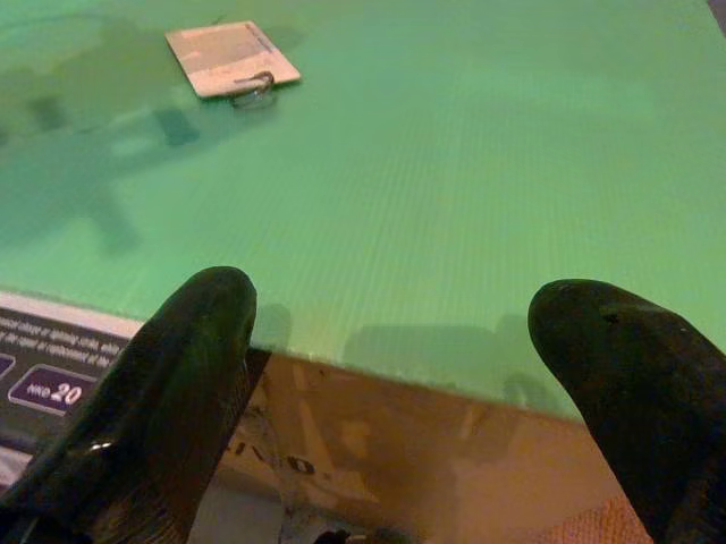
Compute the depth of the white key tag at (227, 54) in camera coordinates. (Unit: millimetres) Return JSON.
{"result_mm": 262}

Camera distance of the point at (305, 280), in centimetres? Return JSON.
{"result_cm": 16.7}

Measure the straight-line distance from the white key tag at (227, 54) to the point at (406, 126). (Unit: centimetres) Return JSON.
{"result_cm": 11.6}

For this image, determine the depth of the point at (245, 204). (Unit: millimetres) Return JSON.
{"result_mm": 192}

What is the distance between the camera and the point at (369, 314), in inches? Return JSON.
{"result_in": 6.2}

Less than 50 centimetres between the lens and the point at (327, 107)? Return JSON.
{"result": true}

